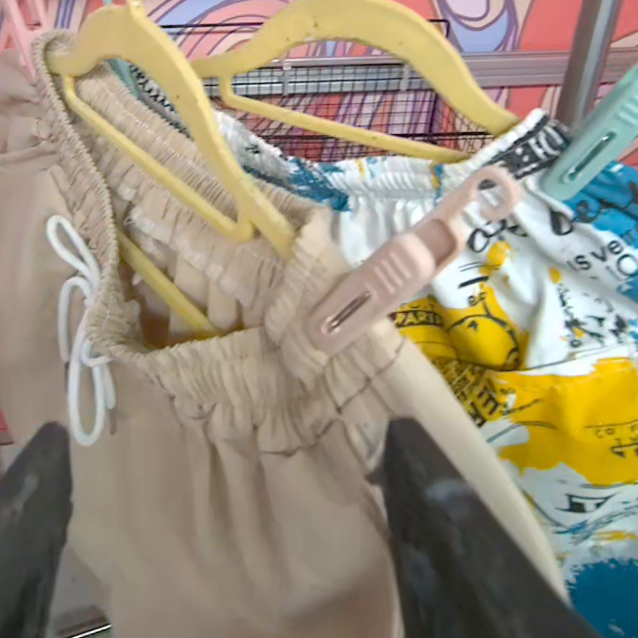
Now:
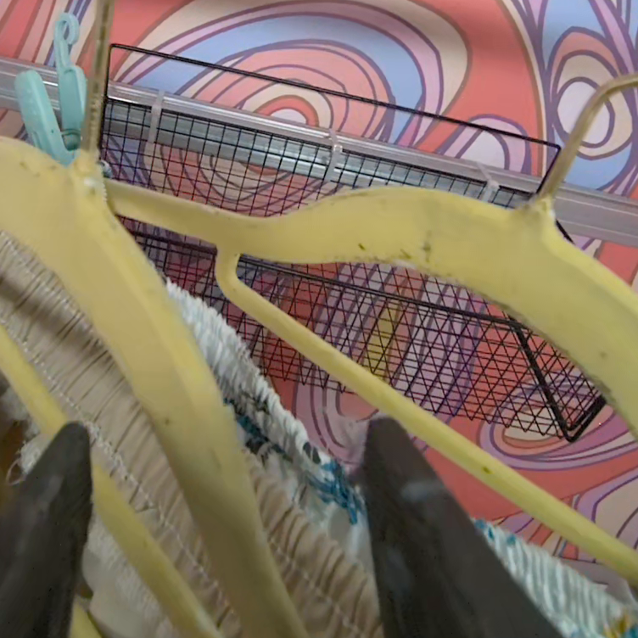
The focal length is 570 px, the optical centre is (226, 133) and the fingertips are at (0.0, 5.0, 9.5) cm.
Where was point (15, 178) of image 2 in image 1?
[107, 29]
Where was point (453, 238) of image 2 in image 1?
[328, 18]
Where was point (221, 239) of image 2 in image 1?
[214, 75]
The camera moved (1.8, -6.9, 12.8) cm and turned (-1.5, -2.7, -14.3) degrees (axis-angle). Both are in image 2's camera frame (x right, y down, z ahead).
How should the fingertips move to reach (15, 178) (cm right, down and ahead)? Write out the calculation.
Same point in image 1: (107, 29)
Lens distortion: small, but non-square pixels can throw off triangulation
Depth by eye ≈ 12.0 cm
Right of the camera = (x - centre x) · depth / focal length = (15 - 226) · 12.0 / 570 = -4.4 cm
Down from the camera = (y - centre y) · depth / focal length = (178 - 133) · 12.0 / 570 = 0.9 cm
From the fingertips = (right, down, depth) - fingertips = (-4.4, 0.9, 12.0) - (0.0, 5.0, 9.5) = (-4.4, -4.1, 2.5) cm
If I closed now, would that point be between the fingertips? no
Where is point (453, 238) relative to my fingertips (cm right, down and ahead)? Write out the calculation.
Same point in image 1: (328, 18)
Lens distortion: small, but non-square pixels can throw off triangulation
Depth by eye ≈ 14.1 cm
Right of the camera ≈ 5.6 cm
Down from the camera ≈ 2.4 cm
From the fingertips = (right, down, depth) - fingertips = (5.6, 2.4, 14.1) - (0.0, 5.0, 9.5) = (5.6, -2.6, 4.6) cm
If I closed now, would that point be between the fingertips? no
